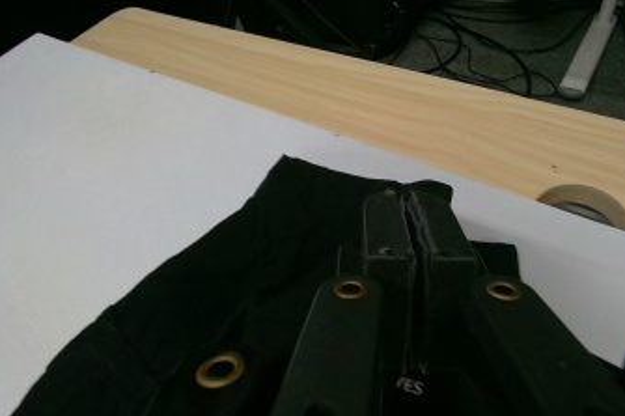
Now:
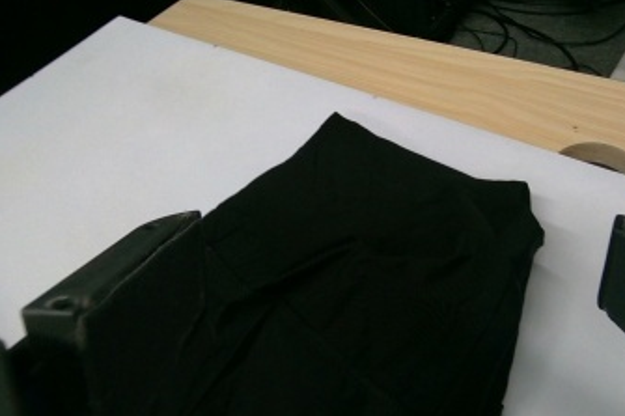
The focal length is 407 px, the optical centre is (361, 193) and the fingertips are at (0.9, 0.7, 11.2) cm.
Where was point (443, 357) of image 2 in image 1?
out of view
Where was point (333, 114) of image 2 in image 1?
[282, 157]
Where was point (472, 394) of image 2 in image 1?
out of view
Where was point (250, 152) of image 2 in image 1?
[194, 202]
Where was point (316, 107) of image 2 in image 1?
[269, 146]
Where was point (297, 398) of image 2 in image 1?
out of view
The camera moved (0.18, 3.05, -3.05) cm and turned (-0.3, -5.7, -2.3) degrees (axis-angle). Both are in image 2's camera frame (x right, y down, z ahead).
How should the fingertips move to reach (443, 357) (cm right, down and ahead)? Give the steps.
Same point in image 1: out of view, so can't triangulate
Depth by eye: about 15.6 cm
Right of the camera = (x - centre x) * depth / focal length = (443 - 361) * 15.6 / 407 = 3.1 cm
Down from the camera = (y - centre y) * depth / focal length = (357 - 193) * 15.6 / 407 = 6.3 cm
Offset = (right, down, depth) - fingertips = (3.1, 6.3, 15.6) - (0.9, 0.7, 11.2) = (2.2, 5.6, 4.4) cm
Would the fingertips close on that exact spot? no
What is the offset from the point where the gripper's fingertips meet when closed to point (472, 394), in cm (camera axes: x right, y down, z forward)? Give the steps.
Same point in image 1: out of view, so can't triangulate
Depth by eye: about 15.1 cm
Right of the camera = (x - centre x) * depth / focal length = (472 - 361) * 15.1 / 407 = 4.1 cm
Down from the camera = (y - centre y) * depth / focal length = (394 - 193) * 15.1 / 407 = 7.5 cm
Offset = (right, down, depth) - fingertips = (4.1, 7.5, 15.1) - (0.9, 0.7, 11.2) = (3.2, 6.8, 3.9) cm
Would the fingertips close on that exact spot? no
